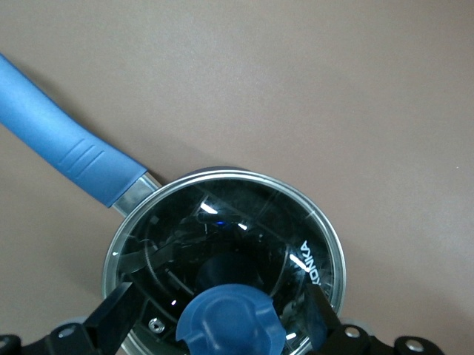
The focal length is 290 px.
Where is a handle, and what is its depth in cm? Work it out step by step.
Pixel: (91, 163)
Edges: (39, 155), (69, 117)
Span in pixels = √((69 − 39)² + (155 − 117)²) = 48 px
Physical span ≈ 2.9 cm
Depth = focal length × physical span ÷ span in pixels = 290 × 2.9 ÷ 48 = 17.5 cm
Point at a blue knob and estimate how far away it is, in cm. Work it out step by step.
Pixel: (231, 319)
Edges: (179, 319), (278, 319)
Span in pixels = 278 − 179 = 99 px
Physical span ≈ 5.3 cm
Depth = focal length × physical span ÷ span in pixels = 290 × 5.3 ÷ 99 = 15.5 cm
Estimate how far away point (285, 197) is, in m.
0.200
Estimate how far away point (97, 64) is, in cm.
25.1
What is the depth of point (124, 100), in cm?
25.8
